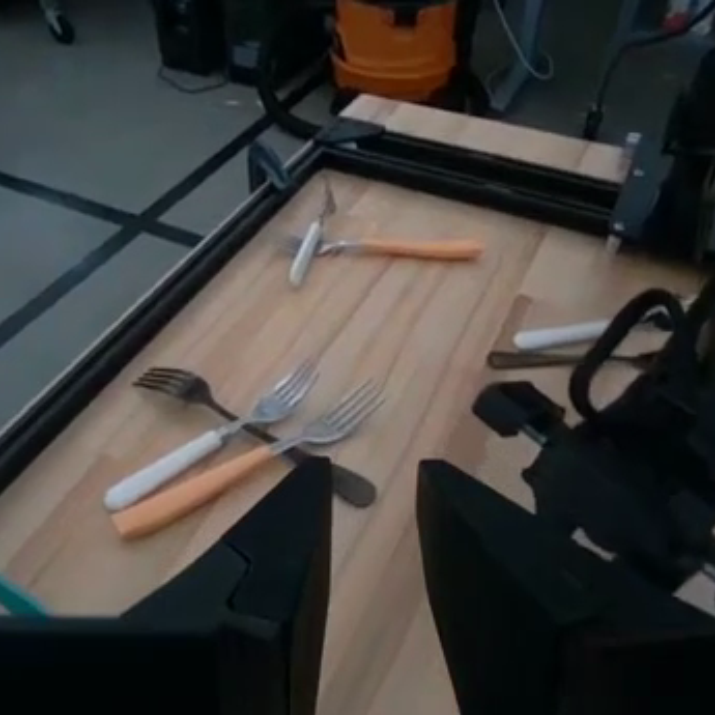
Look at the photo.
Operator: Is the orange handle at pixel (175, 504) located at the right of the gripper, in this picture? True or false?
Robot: False.
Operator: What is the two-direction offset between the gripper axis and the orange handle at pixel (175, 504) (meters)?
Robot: 0.106m left, 0.167m down.
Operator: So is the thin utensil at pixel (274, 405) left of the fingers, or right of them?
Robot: Left.
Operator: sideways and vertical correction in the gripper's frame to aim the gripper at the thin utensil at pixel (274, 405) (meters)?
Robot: 0.047m left, 0.130m down.
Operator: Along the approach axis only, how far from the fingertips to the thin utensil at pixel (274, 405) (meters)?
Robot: 0.359m.
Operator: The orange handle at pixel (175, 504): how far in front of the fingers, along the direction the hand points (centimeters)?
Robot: 28.1cm.
